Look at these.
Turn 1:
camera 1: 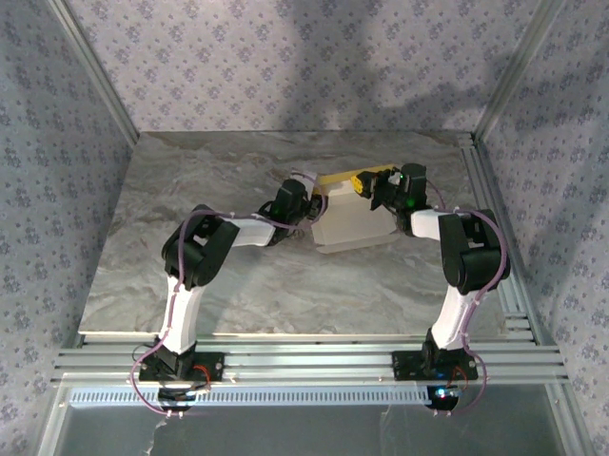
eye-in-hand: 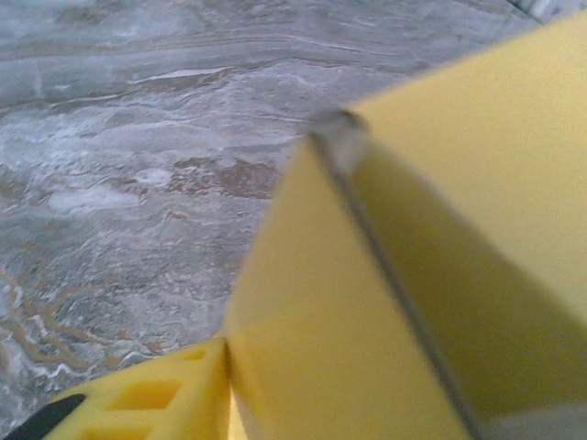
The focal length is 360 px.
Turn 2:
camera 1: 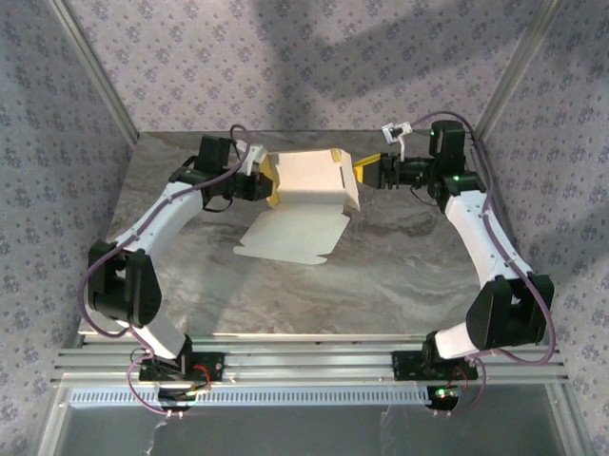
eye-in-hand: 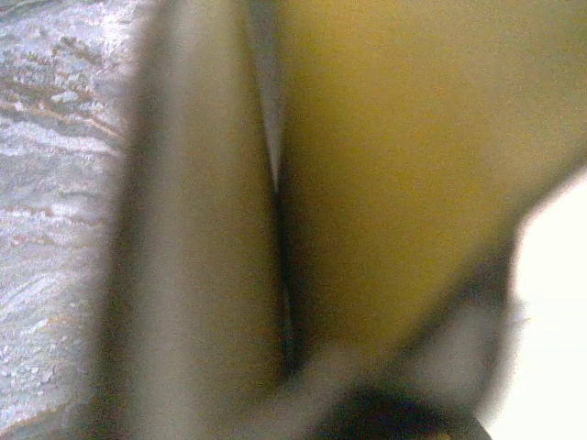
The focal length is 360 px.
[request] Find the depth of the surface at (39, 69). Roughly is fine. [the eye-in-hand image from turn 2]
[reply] 253 millimetres.
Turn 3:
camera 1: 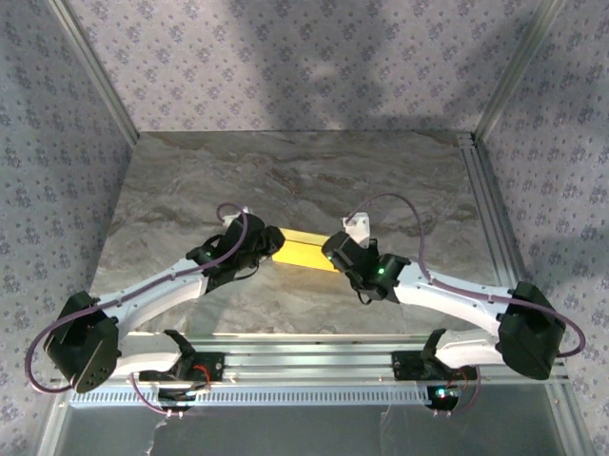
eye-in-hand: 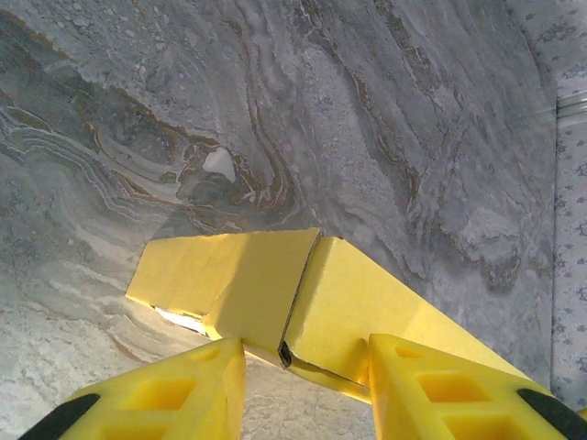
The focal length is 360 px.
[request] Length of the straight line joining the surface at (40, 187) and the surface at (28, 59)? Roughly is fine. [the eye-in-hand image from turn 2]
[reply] 96 millimetres.
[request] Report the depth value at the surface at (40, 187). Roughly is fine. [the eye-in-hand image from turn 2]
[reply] 234 millimetres.
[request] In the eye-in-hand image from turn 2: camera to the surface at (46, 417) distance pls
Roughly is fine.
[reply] 205 millimetres.
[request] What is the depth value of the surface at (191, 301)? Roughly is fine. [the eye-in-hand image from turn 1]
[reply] 153 millimetres.
